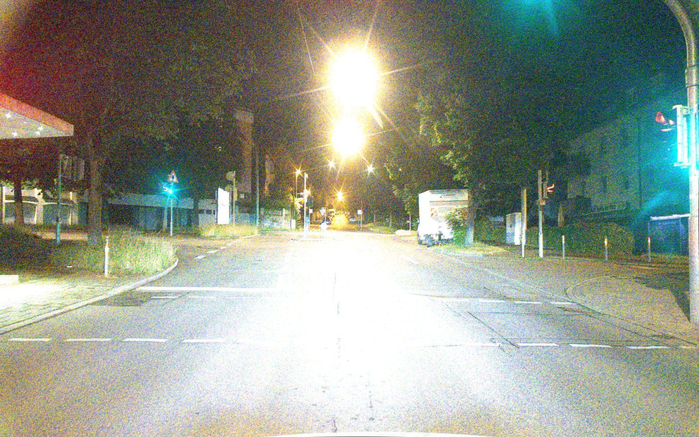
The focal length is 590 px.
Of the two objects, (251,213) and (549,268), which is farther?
(251,213)

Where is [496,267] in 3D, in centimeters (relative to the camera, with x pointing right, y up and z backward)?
(458, -164, -1912)

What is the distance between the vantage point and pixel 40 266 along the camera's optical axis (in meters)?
16.1

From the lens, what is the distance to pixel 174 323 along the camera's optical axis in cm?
851

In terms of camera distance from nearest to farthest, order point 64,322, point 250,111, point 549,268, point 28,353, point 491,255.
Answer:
point 28,353
point 64,322
point 549,268
point 491,255
point 250,111

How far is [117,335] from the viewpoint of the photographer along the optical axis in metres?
7.68

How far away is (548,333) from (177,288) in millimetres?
8066

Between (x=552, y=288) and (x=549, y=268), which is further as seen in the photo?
(x=549, y=268)

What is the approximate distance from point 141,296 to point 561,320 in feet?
25.6

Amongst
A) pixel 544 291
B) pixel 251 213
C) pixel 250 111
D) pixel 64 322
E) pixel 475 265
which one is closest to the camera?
pixel 64 322

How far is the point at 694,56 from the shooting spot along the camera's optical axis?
9.09 metres

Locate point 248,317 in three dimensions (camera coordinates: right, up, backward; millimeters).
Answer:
(-1647, -1501, -9059)

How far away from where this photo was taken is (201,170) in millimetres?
47940

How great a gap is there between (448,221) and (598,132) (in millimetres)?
17930

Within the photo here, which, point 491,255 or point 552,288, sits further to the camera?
point 491,255

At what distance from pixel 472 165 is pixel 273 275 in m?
14.9

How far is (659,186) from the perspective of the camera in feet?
113

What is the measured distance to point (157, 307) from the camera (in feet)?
33.0

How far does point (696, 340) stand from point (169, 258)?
13.5 m

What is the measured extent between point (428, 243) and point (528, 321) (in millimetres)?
24306

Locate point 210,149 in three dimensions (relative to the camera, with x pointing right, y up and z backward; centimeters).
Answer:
(-1217, 525, -4937)

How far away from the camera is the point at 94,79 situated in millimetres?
16082

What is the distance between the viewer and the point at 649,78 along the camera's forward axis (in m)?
37.3
